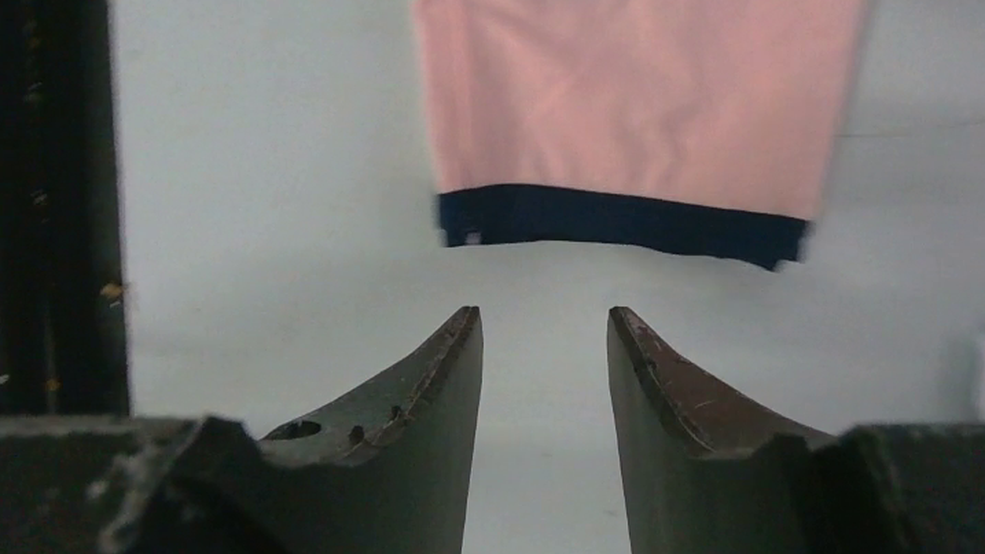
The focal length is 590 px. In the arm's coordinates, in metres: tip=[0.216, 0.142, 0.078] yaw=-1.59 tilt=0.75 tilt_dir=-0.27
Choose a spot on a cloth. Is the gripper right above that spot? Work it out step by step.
Cloth: at (640, 41)
Going straight down, the gripper lands at: (503, 270)
Offset right in the picture ≈ 0.048 m
Offset up in the picture ≈ 0.081 m
Picture right, in the arm's axes = (cos(yaw), sin(yaw)) = (cos(-1.59), sin(-1.59)) = (-0.019, -1.000)
Picture up, in the arm's axes = (-sin(yaw), cos(yaw)) = (1.000, -0.019)
Move = offset right * picture right + offset up * picture up = 0.048 * (-0.019, -1.000) + 0.081 * (1.000, -0.019) = (0.080, -0.050) m
New position = tip + move = (0.216, 0.142) + (0.080, -0.050) = (0.296, 0.092) m
Distance to move = sqrt(0.080^2 + (-0.050)^2) = 0.094 m
Lined up (within 0.02 m)? 0.094 >= 0.02, so no
